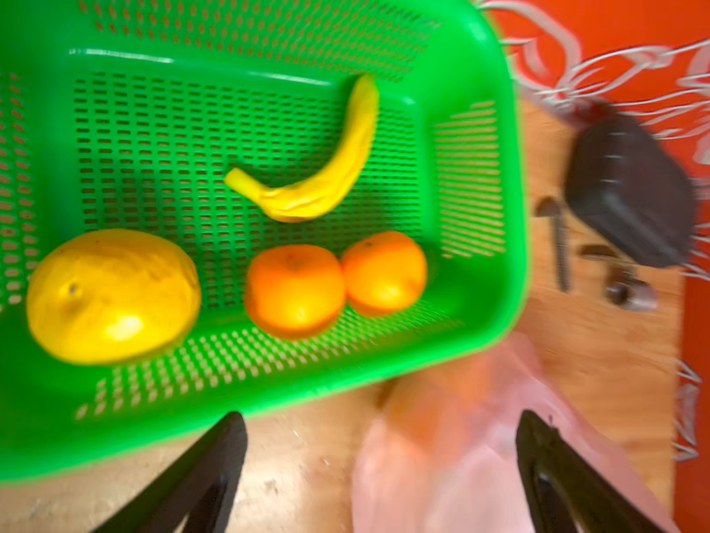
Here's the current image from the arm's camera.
Prompt: What's the depth of the banana at 319,180 in this frame? Answer in a sentence.
Response: It's about 246 millimetres away.

Prompt: What's the depth of the yellow lemon-like fruit at 114,295 in this frame? Answer in a sentence.
Response: It's about 166 millimetres away.

Prompt: What's the depth of the green basket at 515,184 in this frame? Answer in a sentence.
Response: It's about 250 millimetres away.

Prompt: What's the depth of the spot at 400,241 in this frame? Answer in a sentence.
Response: It's about 237 millimetres away.

Prompt: What's the depth of the spot at 56,122 in this frame? Answer in a sentence.
Response: It's about 213 millimetres away.

Prompt: What's the depth of the spot at 87,270 in this frame? Answer in a sentence.
Response: It's about 166 millimetres away.

Prompt: What is the depth value of the spot at 205,242? Tell me briefly.
Response: 248 millimetres.

Prompt: Estimate the distance from the camera to the spot at 348,486. Tell me briefly.
Response: Estimated at 298 millimetres.

